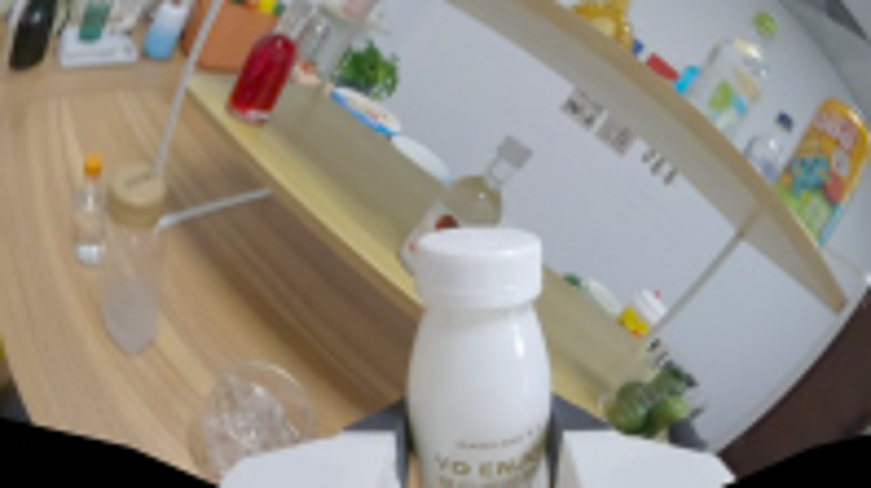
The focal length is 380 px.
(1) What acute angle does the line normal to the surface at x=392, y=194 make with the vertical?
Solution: 0°
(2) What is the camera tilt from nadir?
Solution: 64°
